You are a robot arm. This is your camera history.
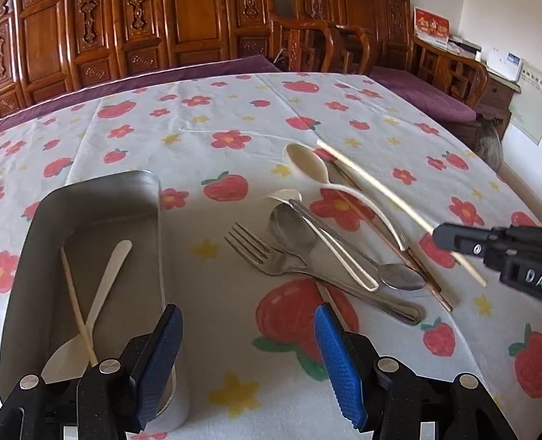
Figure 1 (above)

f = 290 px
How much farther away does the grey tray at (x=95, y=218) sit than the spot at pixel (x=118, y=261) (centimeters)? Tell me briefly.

The grey tray at (x=95, y=218) is farther by 3.3 cm.

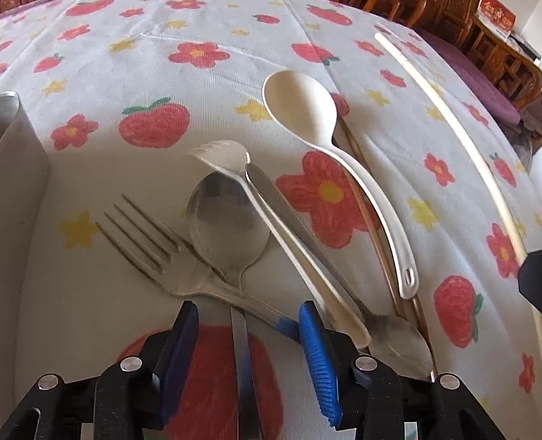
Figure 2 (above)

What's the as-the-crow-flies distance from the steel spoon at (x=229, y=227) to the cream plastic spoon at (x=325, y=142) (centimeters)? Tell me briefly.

Around 9.1 cm, point to point.

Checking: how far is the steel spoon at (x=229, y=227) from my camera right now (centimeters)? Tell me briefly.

Around 14.5 cm.

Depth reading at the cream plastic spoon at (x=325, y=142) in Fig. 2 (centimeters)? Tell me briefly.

I'd say 18.8 cm.

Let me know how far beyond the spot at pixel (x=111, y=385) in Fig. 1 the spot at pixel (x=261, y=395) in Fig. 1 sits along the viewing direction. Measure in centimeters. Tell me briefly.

Estimated 10.1 cm.

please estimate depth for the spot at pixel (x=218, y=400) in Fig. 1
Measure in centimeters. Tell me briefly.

Maybe 15.9 cm.

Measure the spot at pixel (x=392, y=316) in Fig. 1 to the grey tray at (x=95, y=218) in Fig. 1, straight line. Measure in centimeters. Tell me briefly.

It's about 29.0 cm.

